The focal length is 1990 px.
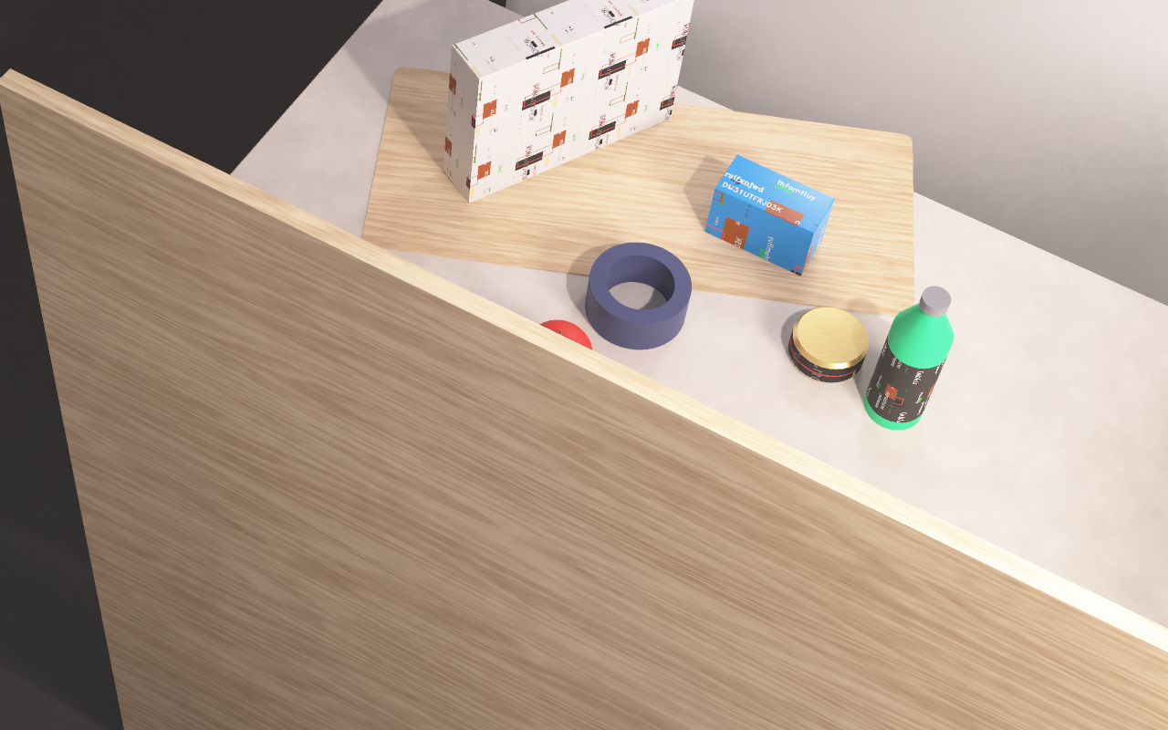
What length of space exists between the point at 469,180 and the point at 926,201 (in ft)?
1.794

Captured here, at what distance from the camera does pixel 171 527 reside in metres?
2.249

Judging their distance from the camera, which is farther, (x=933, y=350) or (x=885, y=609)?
(x=933, y=350)

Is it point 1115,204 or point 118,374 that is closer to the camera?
point 118,374

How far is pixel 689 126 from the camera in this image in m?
2.384

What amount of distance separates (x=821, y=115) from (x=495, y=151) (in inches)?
28.12

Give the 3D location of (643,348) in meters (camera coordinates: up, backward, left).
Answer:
(0.019, -2.180, -0.066)

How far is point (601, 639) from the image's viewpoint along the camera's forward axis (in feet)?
6.405

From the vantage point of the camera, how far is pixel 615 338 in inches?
85.55

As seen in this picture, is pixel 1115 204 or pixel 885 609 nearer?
pixel 885 609

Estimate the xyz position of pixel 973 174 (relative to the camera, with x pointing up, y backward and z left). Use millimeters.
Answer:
(262, -2732, -536)

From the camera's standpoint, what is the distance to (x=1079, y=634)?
1571 millimetres

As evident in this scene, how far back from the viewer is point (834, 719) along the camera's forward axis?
184.9 cm

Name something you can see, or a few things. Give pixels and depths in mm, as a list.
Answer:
- bottle (911, 361): 2056 mm
- can (828, 344): 2170 mm

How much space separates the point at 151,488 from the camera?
2.199 meters

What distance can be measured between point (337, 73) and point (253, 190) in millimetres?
698

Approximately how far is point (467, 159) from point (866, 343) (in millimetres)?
489

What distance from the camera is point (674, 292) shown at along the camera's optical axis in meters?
2.172
